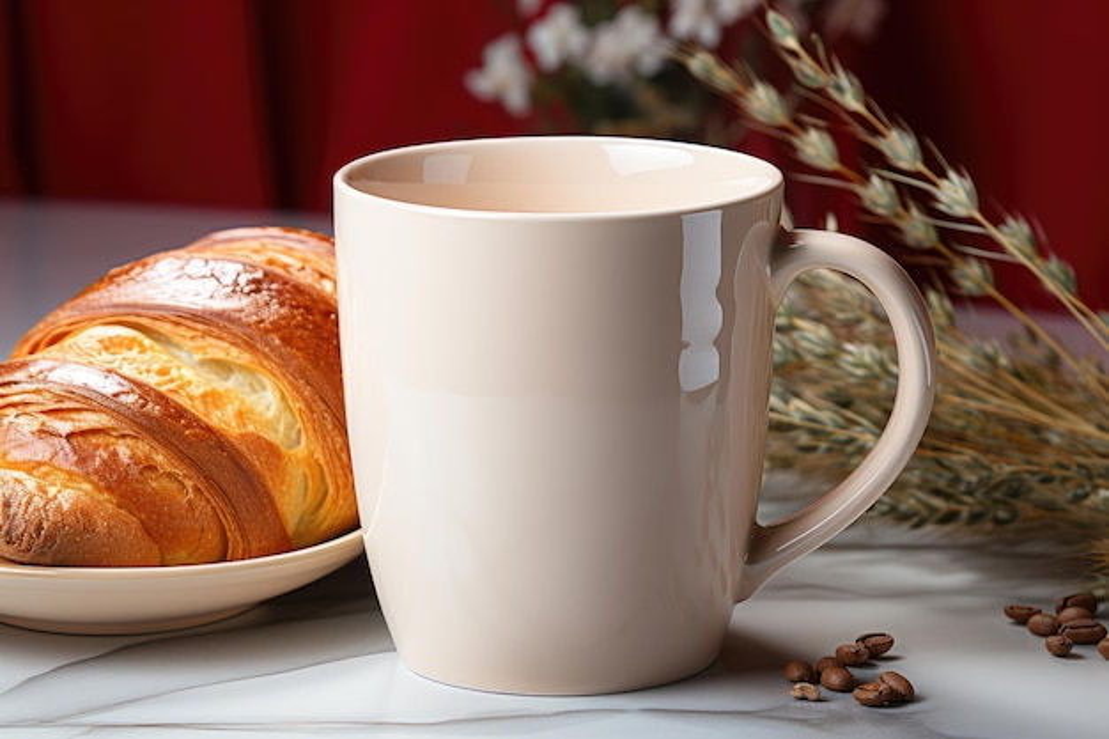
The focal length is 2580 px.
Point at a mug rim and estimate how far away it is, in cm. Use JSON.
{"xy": [447, 146], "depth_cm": 49.6}
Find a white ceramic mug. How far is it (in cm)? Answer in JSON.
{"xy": [580, 403], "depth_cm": 44.2}
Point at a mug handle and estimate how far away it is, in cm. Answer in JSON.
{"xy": [897, 424], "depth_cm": 46.8}
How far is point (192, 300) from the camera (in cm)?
51.4
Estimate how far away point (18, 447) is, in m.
0.483
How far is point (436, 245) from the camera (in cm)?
43.9
